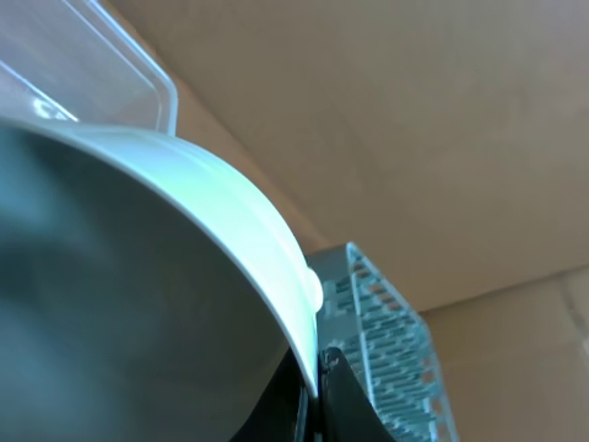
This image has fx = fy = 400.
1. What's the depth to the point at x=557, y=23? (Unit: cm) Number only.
53.6
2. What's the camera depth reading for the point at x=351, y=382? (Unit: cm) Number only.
7.2
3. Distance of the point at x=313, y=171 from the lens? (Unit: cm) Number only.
74.7
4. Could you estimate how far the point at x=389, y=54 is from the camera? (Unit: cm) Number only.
56.9
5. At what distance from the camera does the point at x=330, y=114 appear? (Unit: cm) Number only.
64.9
